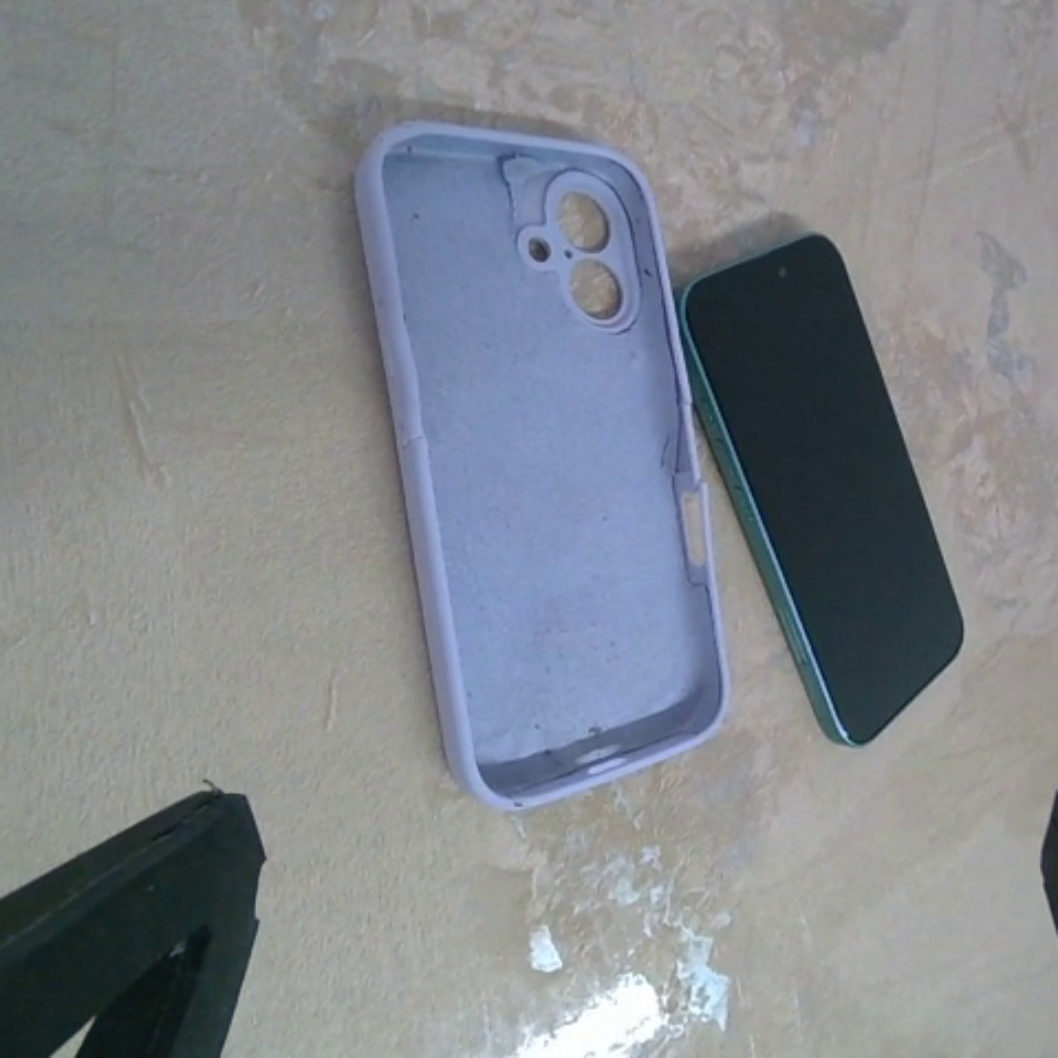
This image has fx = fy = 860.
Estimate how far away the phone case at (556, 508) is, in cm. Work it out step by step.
Actual span ≈ 15.2 cm
Edge pixels: (496, 132), (600, 781)
Span in the image = √((600 − 496)² + (781 − 132)²) = 657 px
Depth = focal length × actual span / span in the image = 860 × 15.2 / 657 = 19.9 cm
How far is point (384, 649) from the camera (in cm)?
18.2
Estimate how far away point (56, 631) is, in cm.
14.9
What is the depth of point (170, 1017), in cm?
8.0
